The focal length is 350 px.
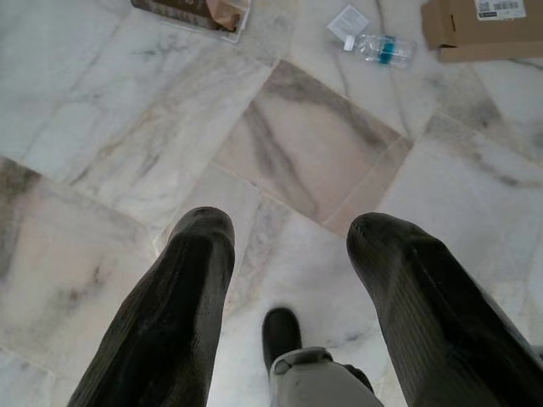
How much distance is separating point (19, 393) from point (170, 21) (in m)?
0.778

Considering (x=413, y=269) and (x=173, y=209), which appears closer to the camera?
(x=413, y=269)

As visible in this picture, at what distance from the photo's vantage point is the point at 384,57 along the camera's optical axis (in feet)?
2.191

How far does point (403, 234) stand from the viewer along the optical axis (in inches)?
3.02

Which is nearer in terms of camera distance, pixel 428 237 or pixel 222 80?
pixel 428 237

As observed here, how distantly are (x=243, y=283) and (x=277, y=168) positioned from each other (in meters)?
0.236

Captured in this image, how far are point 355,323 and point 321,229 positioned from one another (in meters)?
0.190

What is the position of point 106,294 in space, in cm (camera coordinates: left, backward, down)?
(32.2, -64.8, 17.1)

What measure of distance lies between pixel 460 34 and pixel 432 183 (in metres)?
0.315

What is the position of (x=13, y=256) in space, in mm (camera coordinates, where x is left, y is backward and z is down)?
(507, -654, 99)

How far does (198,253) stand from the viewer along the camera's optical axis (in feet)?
0.225

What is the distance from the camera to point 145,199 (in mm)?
671

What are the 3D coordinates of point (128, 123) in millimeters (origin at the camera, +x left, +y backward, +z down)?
(298, -689, -167)

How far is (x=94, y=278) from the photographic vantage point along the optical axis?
0.651 m

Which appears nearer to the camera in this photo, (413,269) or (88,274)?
(413,269)

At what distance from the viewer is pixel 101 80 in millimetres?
699

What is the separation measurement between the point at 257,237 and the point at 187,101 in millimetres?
313

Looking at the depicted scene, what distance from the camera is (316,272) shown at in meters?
0.660

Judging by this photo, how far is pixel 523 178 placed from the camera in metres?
0.687

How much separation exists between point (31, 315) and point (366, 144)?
728mm

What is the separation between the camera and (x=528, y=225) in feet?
2.218
